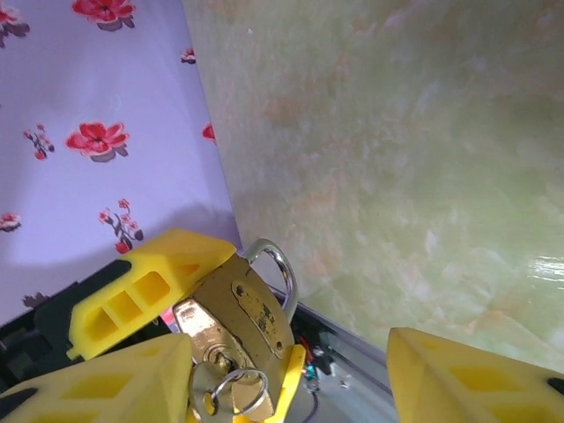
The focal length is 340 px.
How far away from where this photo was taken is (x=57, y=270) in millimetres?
686

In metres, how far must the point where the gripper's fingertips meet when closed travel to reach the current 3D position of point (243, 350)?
0.02

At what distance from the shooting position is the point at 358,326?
13.78 inches

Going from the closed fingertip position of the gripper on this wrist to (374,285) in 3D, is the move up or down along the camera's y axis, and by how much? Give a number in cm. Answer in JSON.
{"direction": "down", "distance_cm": 2.8}

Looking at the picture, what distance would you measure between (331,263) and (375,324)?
0.257 ft

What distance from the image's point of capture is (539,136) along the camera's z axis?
153 millimetres

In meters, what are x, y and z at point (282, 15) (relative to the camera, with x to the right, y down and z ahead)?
(-0.002, -0.192, 0.332)

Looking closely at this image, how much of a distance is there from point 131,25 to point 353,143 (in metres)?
0.69

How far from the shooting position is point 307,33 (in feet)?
0.98

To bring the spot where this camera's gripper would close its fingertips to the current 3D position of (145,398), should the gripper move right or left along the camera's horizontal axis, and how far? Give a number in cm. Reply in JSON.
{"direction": "left", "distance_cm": 2.8}

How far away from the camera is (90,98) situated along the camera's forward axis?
0.71 metres

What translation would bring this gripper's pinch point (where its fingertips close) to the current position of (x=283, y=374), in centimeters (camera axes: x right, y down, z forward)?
(-0.2, 2.2, 3.1)

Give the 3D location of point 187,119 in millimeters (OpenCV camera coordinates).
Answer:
(-221, -211, 779)

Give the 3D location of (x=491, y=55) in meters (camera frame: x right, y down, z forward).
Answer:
(0.100, -0.076, 0.164)

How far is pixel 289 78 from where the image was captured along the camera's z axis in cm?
35.3

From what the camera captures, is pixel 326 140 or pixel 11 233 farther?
pixel 11 233

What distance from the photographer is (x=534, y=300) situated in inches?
6.86

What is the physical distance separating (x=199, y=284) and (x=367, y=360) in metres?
0.29

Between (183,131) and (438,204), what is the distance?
0.67 m

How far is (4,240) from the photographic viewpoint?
0.65 m

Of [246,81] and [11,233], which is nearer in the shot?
[246,81]

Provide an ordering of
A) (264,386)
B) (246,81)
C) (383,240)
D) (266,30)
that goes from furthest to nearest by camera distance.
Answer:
(246,81)
(266,30)
(383,240)
(264,386)

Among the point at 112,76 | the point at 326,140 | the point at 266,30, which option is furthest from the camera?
the point at 112,76

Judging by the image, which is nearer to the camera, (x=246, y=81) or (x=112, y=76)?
(x=246, y=81)

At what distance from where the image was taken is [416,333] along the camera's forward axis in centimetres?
8.6

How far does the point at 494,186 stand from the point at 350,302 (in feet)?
0.69

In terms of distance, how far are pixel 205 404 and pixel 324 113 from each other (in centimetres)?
26.1
